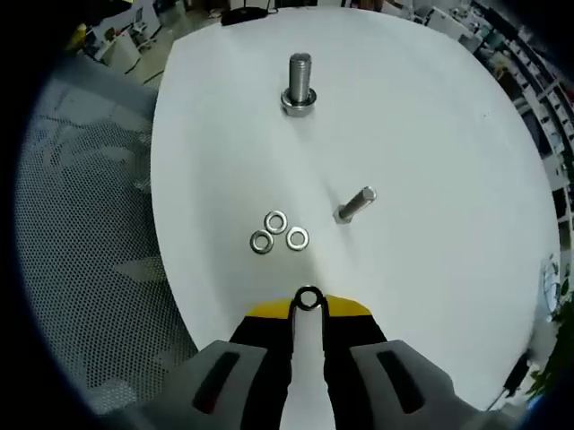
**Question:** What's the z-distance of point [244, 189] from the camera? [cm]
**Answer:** About 16.4 centimetres.

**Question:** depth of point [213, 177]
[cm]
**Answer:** Maybe 16.6 centimetres.

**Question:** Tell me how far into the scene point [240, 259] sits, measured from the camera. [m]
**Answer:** Maybe 0.152 metres.

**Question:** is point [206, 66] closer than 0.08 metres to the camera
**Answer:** no

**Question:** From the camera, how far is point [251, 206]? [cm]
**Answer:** 16.2 centimetres from the camera.

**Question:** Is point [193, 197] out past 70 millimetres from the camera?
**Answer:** yes

